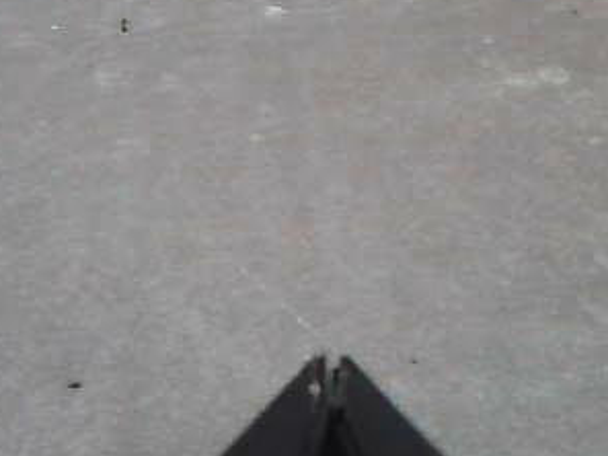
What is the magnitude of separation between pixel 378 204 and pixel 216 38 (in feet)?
0.522

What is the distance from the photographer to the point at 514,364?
280 mm

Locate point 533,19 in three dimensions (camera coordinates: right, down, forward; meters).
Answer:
(0.118, -0.108, 0.475)

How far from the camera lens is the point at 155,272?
314 millimetres

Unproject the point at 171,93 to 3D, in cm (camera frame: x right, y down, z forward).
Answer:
(-5.9, -6.0, 41.3)

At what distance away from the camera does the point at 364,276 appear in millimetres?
313

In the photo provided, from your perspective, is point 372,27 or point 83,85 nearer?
point 83,85

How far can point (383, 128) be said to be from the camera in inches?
15.34

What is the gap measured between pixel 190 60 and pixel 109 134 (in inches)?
2.83

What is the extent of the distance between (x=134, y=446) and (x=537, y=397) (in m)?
0.114

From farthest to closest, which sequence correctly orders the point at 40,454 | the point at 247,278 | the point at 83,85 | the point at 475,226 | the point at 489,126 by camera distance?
1. the point at 83,85
2. the point at 489,126
3. the point at 475,226
4. the point at 247,278
5. the point at 40,454

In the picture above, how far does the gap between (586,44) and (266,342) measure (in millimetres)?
256

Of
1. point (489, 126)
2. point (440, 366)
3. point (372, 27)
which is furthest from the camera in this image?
point (372, 27)

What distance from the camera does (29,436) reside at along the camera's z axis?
259 mm

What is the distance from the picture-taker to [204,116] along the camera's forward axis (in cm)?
39.8

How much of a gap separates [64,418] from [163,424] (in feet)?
0.091

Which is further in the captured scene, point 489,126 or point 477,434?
point 489,126

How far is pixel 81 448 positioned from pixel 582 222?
190 mm

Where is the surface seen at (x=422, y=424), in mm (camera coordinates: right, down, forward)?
(33, 55, 262)

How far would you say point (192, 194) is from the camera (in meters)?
0.351

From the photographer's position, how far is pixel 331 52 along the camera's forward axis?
0.447 m

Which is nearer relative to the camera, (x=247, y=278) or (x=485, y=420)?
(x=485, y=420)

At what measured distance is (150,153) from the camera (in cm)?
37.4
